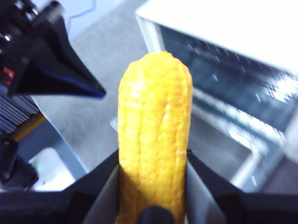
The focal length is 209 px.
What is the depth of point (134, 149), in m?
0.103
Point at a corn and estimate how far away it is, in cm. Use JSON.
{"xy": [155, 140], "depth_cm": 10.0}
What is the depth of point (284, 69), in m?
0.243
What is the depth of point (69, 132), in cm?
52.3
